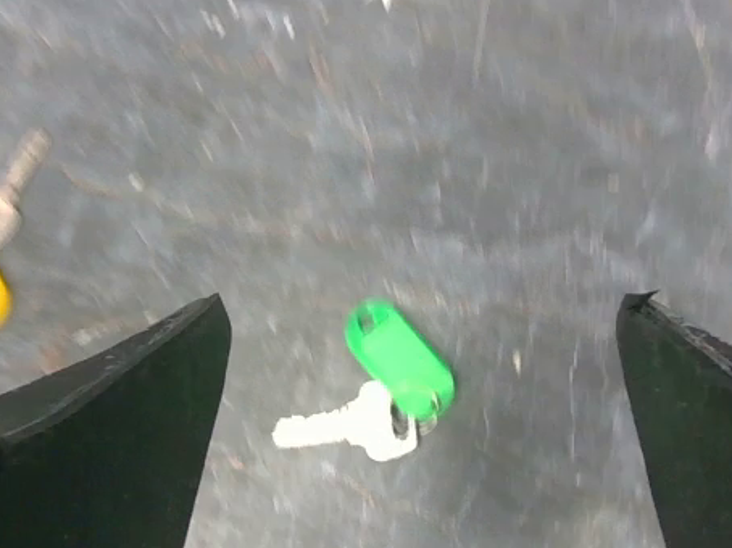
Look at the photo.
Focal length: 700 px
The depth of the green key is 25 centimetres.
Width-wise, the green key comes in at 2 centimetres.
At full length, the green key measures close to 5 centimetres.
